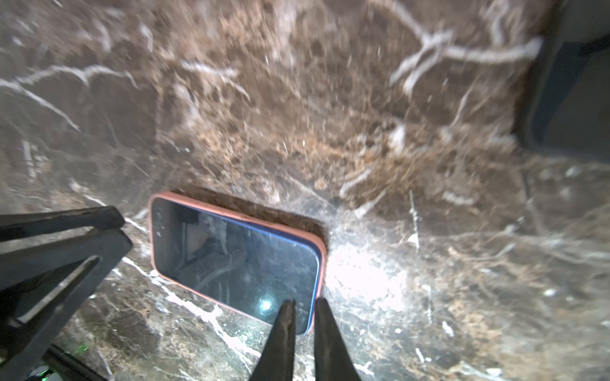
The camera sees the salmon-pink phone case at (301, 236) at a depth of 144 millimeters.
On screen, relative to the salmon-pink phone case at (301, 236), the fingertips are lower.
